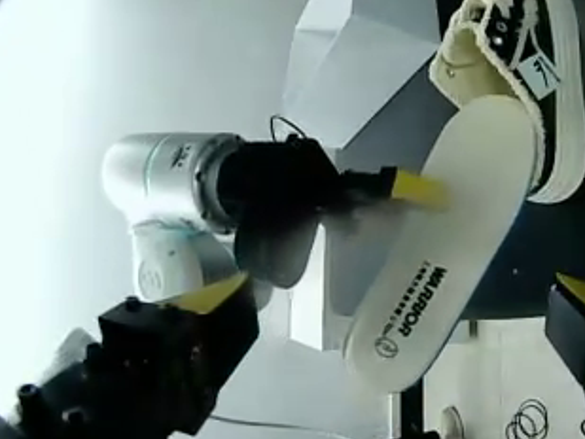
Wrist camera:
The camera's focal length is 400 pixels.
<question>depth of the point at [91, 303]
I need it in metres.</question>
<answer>1.455 m</answer>
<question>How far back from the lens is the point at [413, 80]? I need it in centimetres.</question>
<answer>55.3 cm</answer>
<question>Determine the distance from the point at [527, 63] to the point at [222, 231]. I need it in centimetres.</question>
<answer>30.5 cm</answer>
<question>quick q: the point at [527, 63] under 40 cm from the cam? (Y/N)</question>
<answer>Y</answer>
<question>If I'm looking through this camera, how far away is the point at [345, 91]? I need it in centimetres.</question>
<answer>62.2 cm</answer>
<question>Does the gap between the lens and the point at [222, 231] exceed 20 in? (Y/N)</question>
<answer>N</answer>
